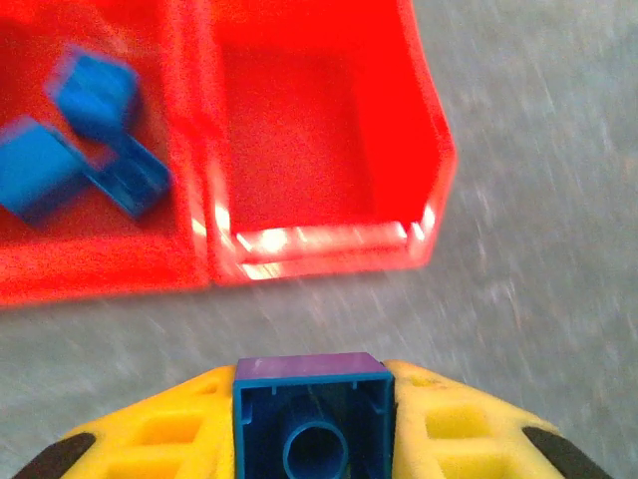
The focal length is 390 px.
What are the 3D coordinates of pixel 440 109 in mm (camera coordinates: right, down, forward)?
(64, -66, 197)

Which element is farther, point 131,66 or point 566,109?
point 566,109

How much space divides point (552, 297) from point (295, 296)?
0.182 m

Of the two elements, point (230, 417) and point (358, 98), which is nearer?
point (230, 417)

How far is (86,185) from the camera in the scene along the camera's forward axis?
0.699 ft

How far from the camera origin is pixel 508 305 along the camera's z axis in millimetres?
262

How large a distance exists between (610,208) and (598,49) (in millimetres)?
168

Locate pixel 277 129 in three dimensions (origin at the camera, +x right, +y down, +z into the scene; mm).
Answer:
(-24, -74, 261)

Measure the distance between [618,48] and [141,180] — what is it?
17.50 inches

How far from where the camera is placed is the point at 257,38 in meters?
0.266

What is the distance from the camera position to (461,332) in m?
0.248

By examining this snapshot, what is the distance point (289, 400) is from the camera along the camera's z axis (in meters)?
0.087

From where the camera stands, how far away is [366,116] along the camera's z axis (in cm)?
26.3

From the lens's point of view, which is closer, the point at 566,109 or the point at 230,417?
the point at 230,417

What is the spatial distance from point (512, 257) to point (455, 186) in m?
0.064

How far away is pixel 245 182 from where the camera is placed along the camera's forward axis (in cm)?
24.4

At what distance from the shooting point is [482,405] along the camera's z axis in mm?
69
